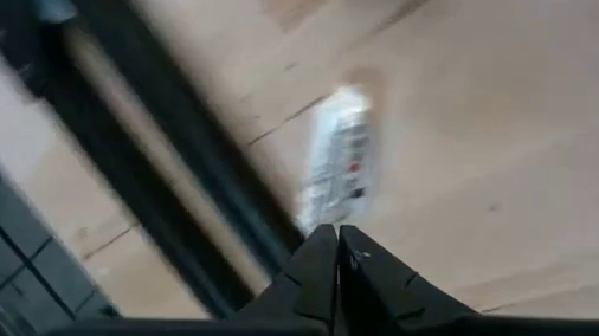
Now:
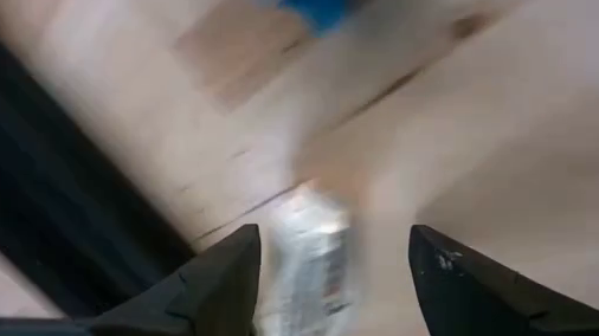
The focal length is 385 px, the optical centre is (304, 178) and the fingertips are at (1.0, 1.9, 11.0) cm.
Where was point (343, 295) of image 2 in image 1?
[362, 178]
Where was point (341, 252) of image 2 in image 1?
[364, 132]
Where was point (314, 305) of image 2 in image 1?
[339, 180]
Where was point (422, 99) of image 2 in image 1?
[428, 20]
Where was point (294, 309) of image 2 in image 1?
[323, 180]
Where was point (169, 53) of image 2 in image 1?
out of view
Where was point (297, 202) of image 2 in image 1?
[334, 95]
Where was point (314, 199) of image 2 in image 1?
[346, 91]
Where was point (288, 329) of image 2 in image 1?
[317, 202]
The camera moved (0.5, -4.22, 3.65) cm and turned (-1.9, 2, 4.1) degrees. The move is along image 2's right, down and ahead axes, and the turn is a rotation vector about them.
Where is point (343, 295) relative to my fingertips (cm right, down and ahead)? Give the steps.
In image 1: (362, 178)
Lens distortion: small
With the camera's turn undone = (362, 178) rotated by (1.9, -2, -4.1) degrees = (348, 162)
Shift in y = 162 − 295 = -133 px
Pixels from centre = 162 − 178 = -16 px
Depth = (focal length × move down − pixels from centre × move ahead) / shift = (385 × (-4.22) − (-16) × 3.65) / (-133) = (-1624.7 − (-58.4)) / (-133) = -1566.3 / (-133) = 11.8 cm
Right of the camera = (x − centre x) × depth / focal length = (343 − 304) × 11.8 / 385 = 1.2 cm
Down from the camera = (y − centre y) × depth / focal length = (295 − 178) × 11.8 / 385 = 3.6 cm
Offset = (right, down, depth) − fingertips = (1.2, 3.6, 11.8) − (1.0, 1.9, 11.0) = (0.2, 1.7, 0.8) cm
Would closing now pinch that exact spot? no
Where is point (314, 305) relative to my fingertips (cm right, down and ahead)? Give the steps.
In image 1: (339, 180)
Lens distortion: small
With the camera's turn undone = (339, 180) rotated by (1.9, -2, -4.1) degrees = (325, 165)
Shift in y = 165 − 305 = -140 px
Pixels from centre = 165 − 178 = -13 px
Depth = (focal length × move down − pixels from centre × move ahead) / shift = (385 × (-4.22) − (-13) × 3.65) / (-140) = (-1624.7 − (-47.45)) / (-140) = -1577.25 / (-140) = 11.3 cm
Right of the camera = (x − centre x) × depth / focal length = (314 − 304) × 11.3 / 385 = 0.3 cm
Down from the camera = (y − centre y) × depth / focal length = (305 − 178) × 11.3 / 385 = 3.7 cm
Offset = (right, down, depth) − fingertips = (0.3, 3.7, 11.3) − (1.0, 1.9, 11.0) = (-0.7, 1.8, 0.3) cm
Would closing now pinch that exact spot? maybe
